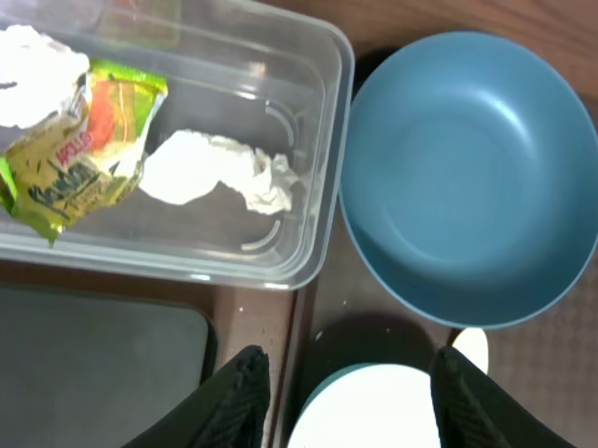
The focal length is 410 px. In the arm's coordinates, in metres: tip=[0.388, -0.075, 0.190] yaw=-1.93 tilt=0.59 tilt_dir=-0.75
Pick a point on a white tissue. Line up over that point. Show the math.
White tissue: pixel (199, 159)
Spot straight below the gripper: (275, 295)
Gap right in the picture ≈ -0.052 m
Gap up in the picture ≈ 0.086 m
Picture right, in the arm's axes = (cos(yaw), sin(yaw)) = (cos(-1.93), sin(-1.93)) = (-0.352, -0.936)
Picture up, in the arm's axes = (-sin(yaw), cos(yaw)) = (0.936, -0.352)
Move = gap right · picture right + gap up · picture up = -0.052 · (-0.352, -0.936) + 0.086 · (0.936, -0.352) = (0.099, 0.018) m
Target = tip + move = (0.388, -0.075) + (0.099, 0.018) = (0.487, -0.057) m
Length of the move = √(0.099² + 0.018²) = 0.101 m
Lined up before moving (within 0.02 m)? 0.101 ≥ 0.02, so no
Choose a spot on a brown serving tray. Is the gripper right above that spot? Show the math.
Brown serving tray: pixel (567, 359)
Spot straight below the gripper: (275, 295)
Gap right in the picture ≈ 0.242 m
Gap up in the picture ≈ -0.056 m
Picture right, in the arm's axes = (cos(yaw), sin(yaw)) = (cos(-1.93), sin(-1.93)) = (-0.352, -0.936)
Picture up, in the arm's axes = (-sin(yaw), cos(yaw)) = (0.936, -0.352)
Move = gap right · picture right + gap up · picture up = 0.242 · (-0.352, -0.936) + (-0.056) · (0.936, -0.352) = (-0.138, -0.207) m
Target = tip + move = (0.388, -0.075) + (-0.138, -0.207) = (0.250, -0.282) m
Length of the move = √((-0.138)² + (-0.207)²) = 0.249 m
Lined up (within 0.02 m)? 0.249 ≥ 0.02, so no
